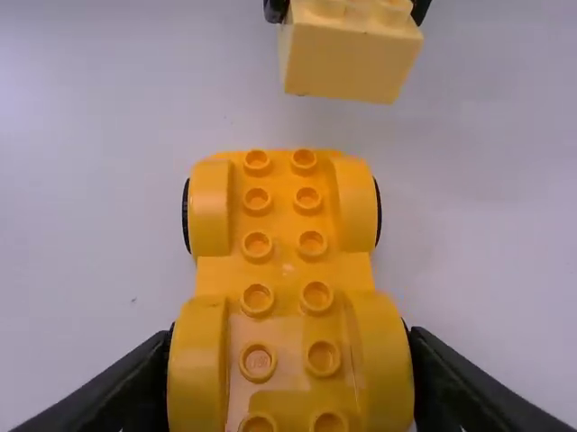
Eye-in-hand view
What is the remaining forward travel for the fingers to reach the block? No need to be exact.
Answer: About 27 mm
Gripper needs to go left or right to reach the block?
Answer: Right
